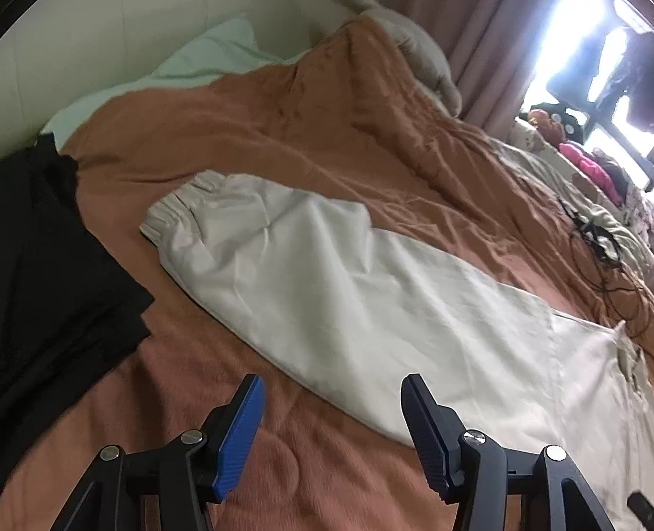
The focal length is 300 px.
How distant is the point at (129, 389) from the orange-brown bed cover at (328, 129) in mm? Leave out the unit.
507

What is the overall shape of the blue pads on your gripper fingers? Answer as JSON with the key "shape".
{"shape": "rectangular"}

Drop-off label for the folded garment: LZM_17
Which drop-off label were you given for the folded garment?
LZM_17

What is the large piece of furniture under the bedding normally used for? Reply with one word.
Sleeping

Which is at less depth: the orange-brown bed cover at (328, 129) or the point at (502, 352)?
point at (502, 352)

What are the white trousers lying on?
They are lying on the brown bedding.

